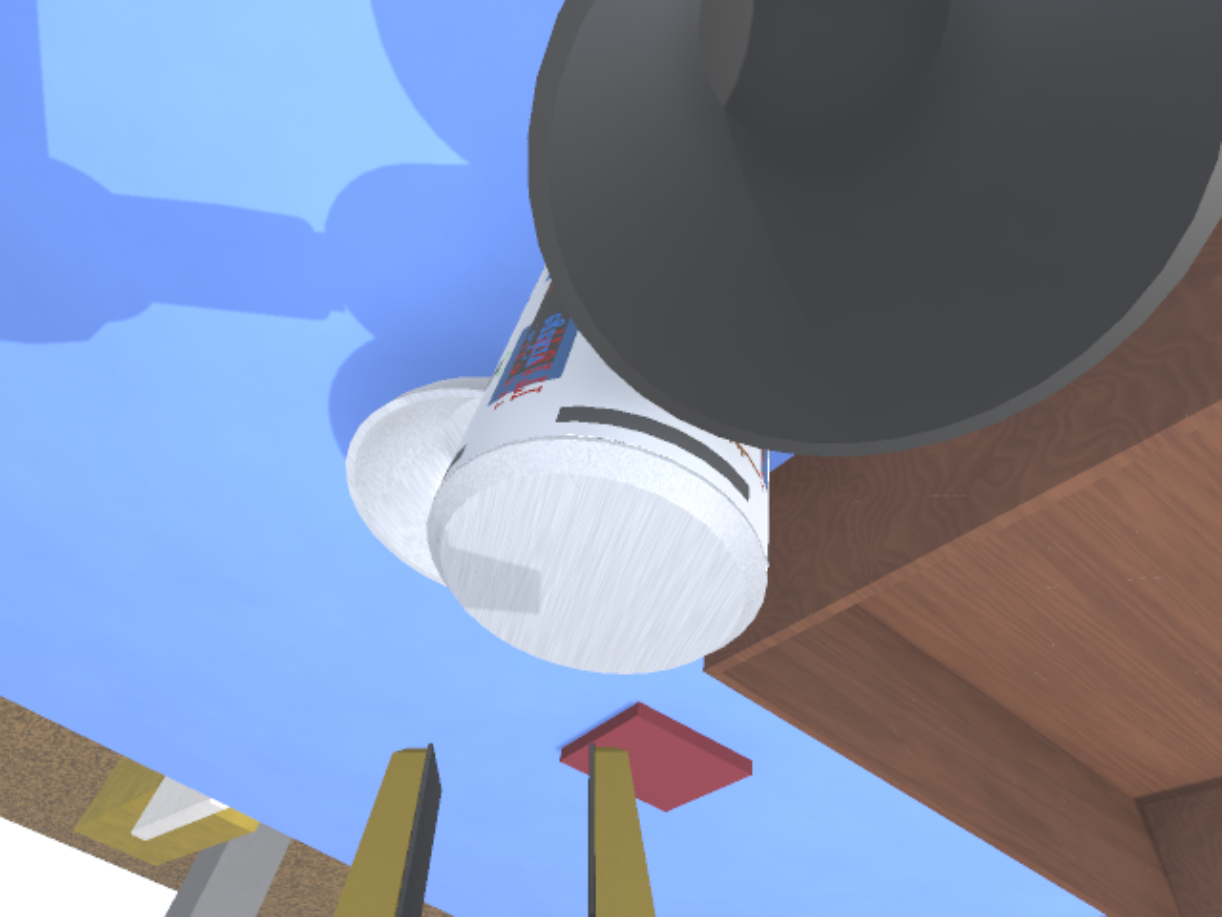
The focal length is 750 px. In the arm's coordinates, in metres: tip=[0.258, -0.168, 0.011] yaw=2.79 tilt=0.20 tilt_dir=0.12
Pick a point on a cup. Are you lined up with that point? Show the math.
Cup: at (869, 201)
Going straight down, the gripper lands at: (561, 587)
Gap right in the image ≈ 0.053 m
Gap up in the image ≈ 0.045 m
Image right, in the arm's axes = (cos(yaw), sin(yaw)) = (cos(2.79), sin(2.79)) = (-0.939, 0.344)
Image up, in the arm's axes = (-sin(yaw), cos(yaw)) = (-0.344, -0.939)
Move = gap right × image right + gap up × image up = 0.053 × (-0.939, 0.344) + 0.045 × (-0.344, -0.939) = (-0.065, -0.024) m
New position = tip + move = (0.258, -0.168) + (-0.065, -0.024) = (0.193, -0.192) m
Distance to move = √((-0.065)² + (-0.024)²) = 0.069 m
Lined up (within 0.02 m)? 0.069 ≥ 0.02, so no
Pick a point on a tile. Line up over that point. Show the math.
Tile: at (661, 757)
Going straight down, the gripper lands at: (561, 587)
Gap right in the image ≈ 0.031 m
Gap up in the image ≈ -0.287 m
Image right, in the arm's axes = (cos(yaw), sin(yaw)) = (cos(2.79), sin(2.79)) = (-0.939, 0.344)
Image up, in the arm's axes = (-sin(yaw), cos(yaw)) = (-0.344, -0.939)
Move = gap right × image right + gap up × image up = 0.031 × (-0.939, 0.344) + (-0.287) × (-0.344, -0.939) = (0.070, 0.280) m
New position = tip + move = (0.258, -0.168) + (0.070, 0.280) = (0.328, 0.112) m
Distance to move = √(0.070² + 0.280²) = 0.289 m
Lined up before the move (within 0.02 m)? 0.289 ≥ 0.02, so no
